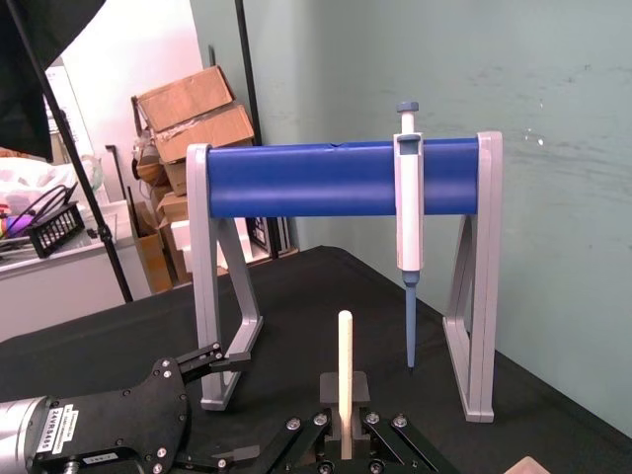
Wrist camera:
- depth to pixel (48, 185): 113.1cm
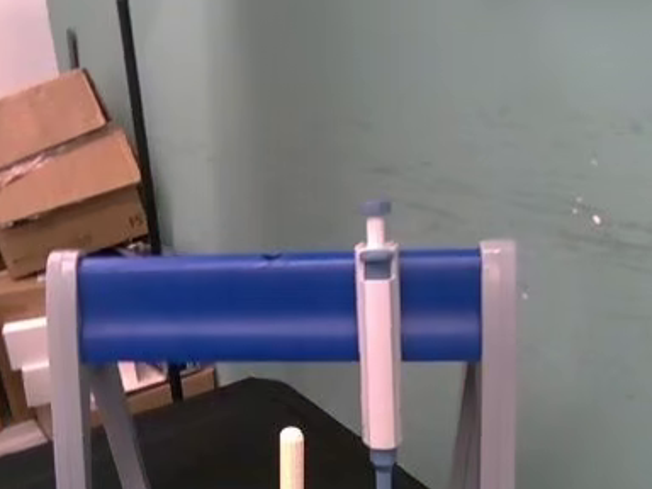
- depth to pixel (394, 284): 39.5cm
